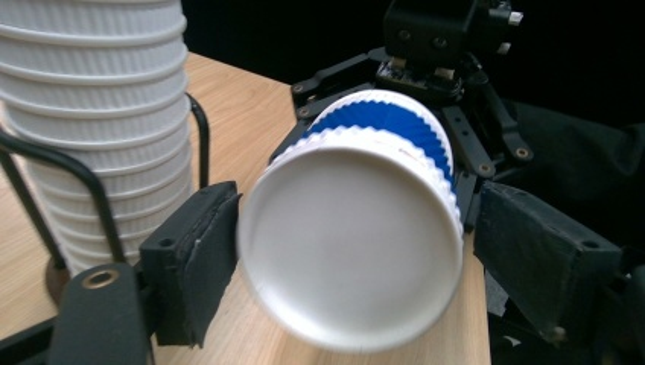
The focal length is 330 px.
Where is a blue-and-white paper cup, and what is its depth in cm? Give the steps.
Pixel: (350, 245)
Endpoints: (238, 240), (456, 208)
Span in the image = √((456 − 238)² + (240 − 208)²) = 220 px
Real span ≈ 5.2 cm
Depth = focal length × real span ÷ span in the image = 330 × 5.2 ÷ 220 = 7.8 cm
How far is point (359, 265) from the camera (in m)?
0.079
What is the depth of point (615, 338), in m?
0.061
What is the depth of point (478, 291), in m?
0.294
